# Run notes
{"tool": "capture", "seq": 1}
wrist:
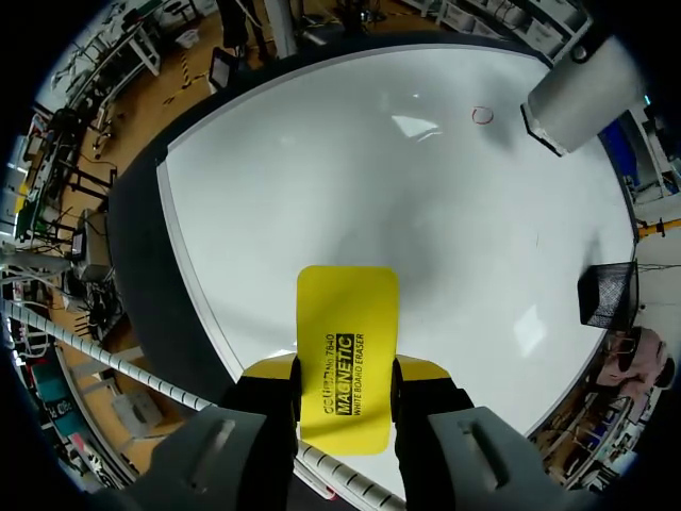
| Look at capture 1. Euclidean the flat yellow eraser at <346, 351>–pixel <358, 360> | 6 millimetres |
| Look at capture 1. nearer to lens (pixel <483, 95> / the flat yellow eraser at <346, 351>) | The flat yellow eraser at <346, 351> |
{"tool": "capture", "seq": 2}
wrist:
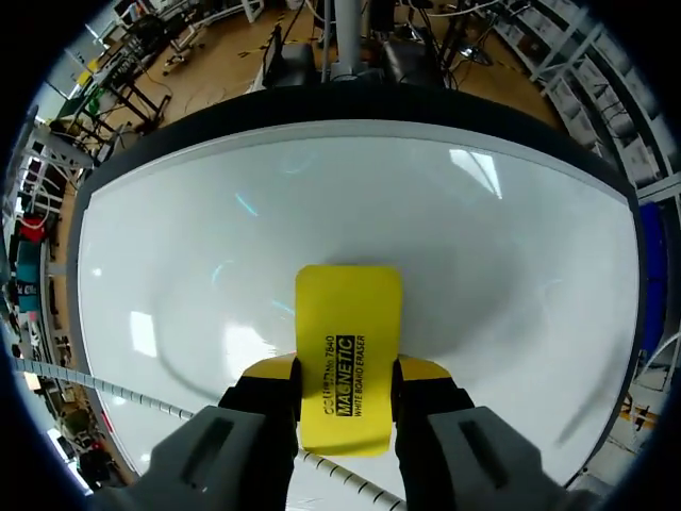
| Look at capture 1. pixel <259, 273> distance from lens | 179 millimetres |
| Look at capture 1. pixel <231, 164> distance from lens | 186 millimetres |
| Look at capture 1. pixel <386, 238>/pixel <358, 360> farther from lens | Pixel <386, 238> |
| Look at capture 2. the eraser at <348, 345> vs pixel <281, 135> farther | Pixel <281, 135> |
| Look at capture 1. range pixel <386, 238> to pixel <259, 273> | 110 millimetres |
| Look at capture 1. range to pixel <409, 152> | 189 millimetres |
